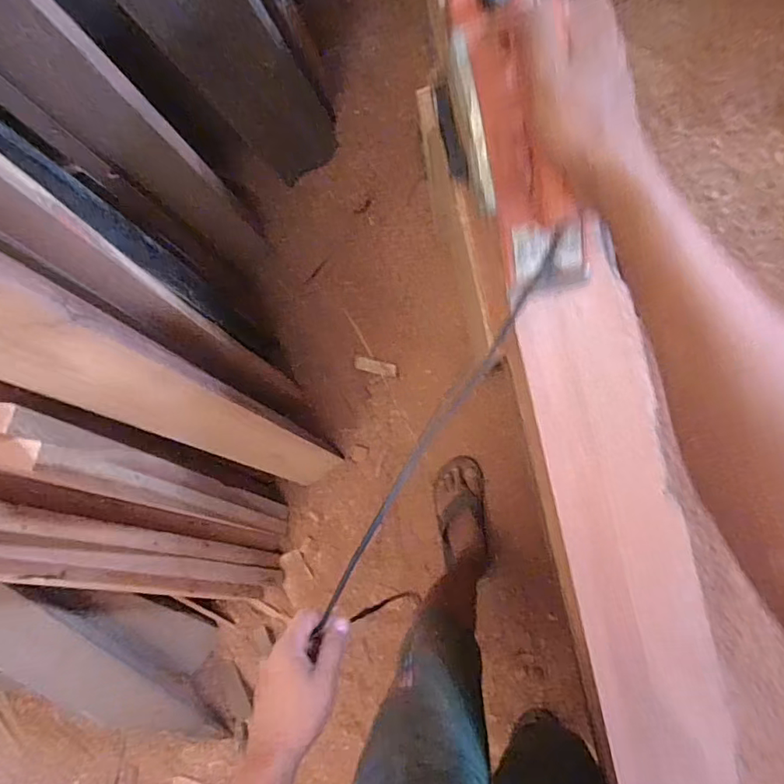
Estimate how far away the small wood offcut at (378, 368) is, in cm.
114.7
